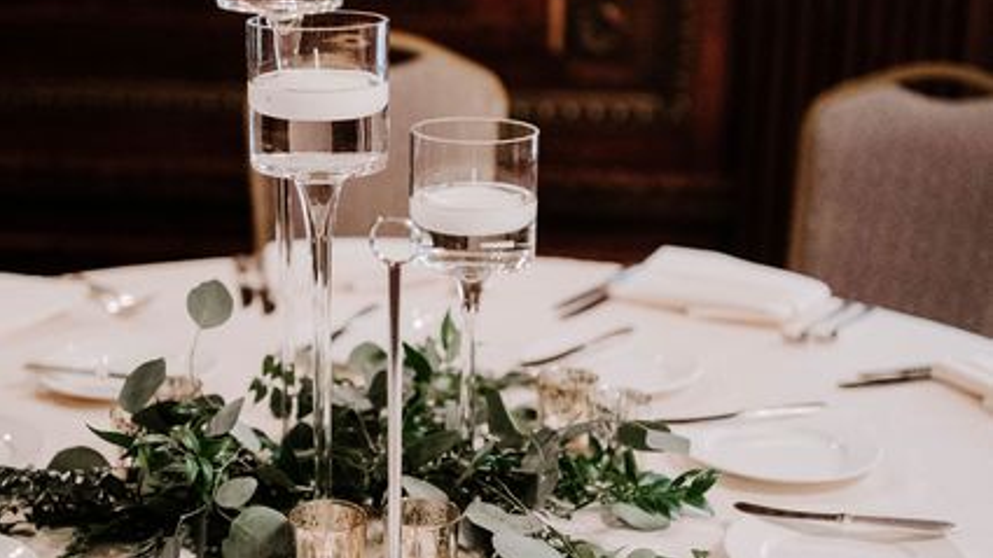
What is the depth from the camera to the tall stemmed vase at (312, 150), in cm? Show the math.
Edges: (318, 14), (318, 496)
Real size across the view ≈ 39.5 cm
Size in pixels = 496 - 14 = 482 px
Focal length ≈ 1560 px
Distance = focal length * real size / size in pixels = 1560 * 39.5 / 482 = 127.8 cm
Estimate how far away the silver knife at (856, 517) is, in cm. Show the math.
Edges: (735, 509), (953, 529)
Real size across the view ≈ 19.3 cm
Size in pixels = sqrt((953 - 735)^2 + (529 - 509)^2) = 219 px
Distance = focal length * real size / size in pixels = 1560 * 19.3 / 219 = 137.5 cm
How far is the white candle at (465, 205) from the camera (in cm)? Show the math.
Edges: (410, 209), (536, 209)
Real size across the view ≈ 9.9 cm
Size in pixels = 536 - 410 = 126 px
Distance = focal length * real size / size in pixels = 1560 * 9.9 / 126 = 122.6 cm
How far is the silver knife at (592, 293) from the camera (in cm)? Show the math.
Edges: (557, 313), (628, 271)
Real size across the view ≈ 10.8 cm
Size in pixels = sqrt((628 - 557)^2 + (313 - 271)^2) = 82 px
Distance = focal length * real size / size in pixels = 1560 * 10.8 / 82 = 205.5 cm
